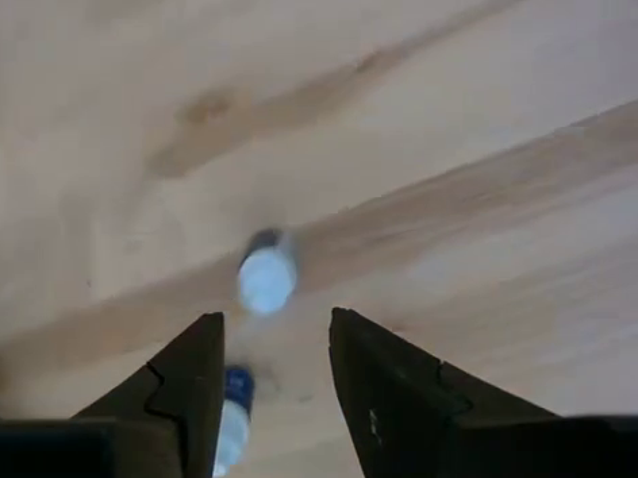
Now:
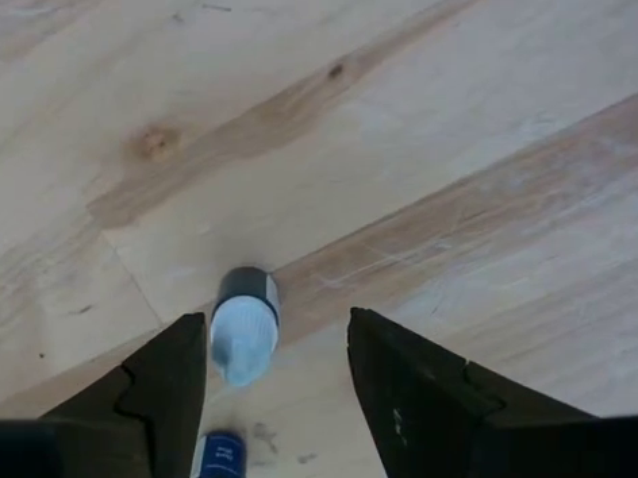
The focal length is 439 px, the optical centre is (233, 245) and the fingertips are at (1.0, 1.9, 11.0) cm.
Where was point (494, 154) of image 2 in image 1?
[496, 145]
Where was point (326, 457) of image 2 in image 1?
[321, 399]
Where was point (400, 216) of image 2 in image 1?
[409, 193]
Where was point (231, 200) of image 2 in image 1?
[268, 165]
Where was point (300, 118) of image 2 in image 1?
[332, 102]
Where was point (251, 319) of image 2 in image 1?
[273, 270]
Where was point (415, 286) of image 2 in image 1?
[416, 254]
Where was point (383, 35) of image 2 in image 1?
[409, 36]
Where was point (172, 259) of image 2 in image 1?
[213, 211]
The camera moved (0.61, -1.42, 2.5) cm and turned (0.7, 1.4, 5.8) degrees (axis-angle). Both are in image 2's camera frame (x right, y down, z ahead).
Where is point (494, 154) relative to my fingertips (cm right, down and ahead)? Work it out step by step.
Same point in image 1: (496, 145)
Lens distortion: small
Corrected for the turn = (496, 145) rotated by (-0.7, -1.4, -5.8) degrees = (470, 127)
Parallax in y = 127 − 154 = -27 px
Pixels from centre = 127 − 245 = -118 px
Depth = (focal length × move down − pixels from centre × move ahead) / parallax = (439 × (-1.42) − (-118) × 2.5) / (-27) = (-623.38 − (-295)) / (-27) = -328.38 / (-27) = 12.2 cm
Right of the camera = (x − centre x) × depth / focal length = (494 − 233) × 12.2 / 439 = 7.3 cm
Down from the camera = (y − centre y) × depth / focal length = (154 − 245) × 12.2 / 439 = -2.5 cm
From the fingertips = (right, down, depth) − fingertips = (7.3, -2.5, 12.2) − (1.0, 1.9, 11.0) = (6.3, -4.4, 1.2) cm
Between the fingers? no
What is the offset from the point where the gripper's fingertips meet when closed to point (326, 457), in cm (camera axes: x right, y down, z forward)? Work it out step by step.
Same point in image 1: (321, 399)
Lens distortion: small
Corrected for the turn = (321, 399) rotated by (-0.7, -1.4, -5.8) degrees = (326, 395)
Parallax in y = 395 − 457 = -62 px
Pixels from centre = 395 − 245 = 150 px
Depth = (focal length × move down − pixels from centre × move ahead) / parallax = (439 × (-1.42) − 150 × 2.5) / (-62) = (-623.38 − 375) / (-62) = -998.38 / (-62) = 16.1 cm
Right of the camera = (x − centre x) × depth / focal length = (326 − 233) × 16.1 / 439 = 3.4 cm
Down from the camera = (y − centre y) × depth / focal length = (457 − 245) × 16.1 / 439 = 7.8 cm
From the fingertips = (right, down, depth) − fingertips = (3.4, 7.8, 16.1) − (1.0, 1.9, 11.0) = (2.4, 5.9, 5.1) cm
Between the fingers? no
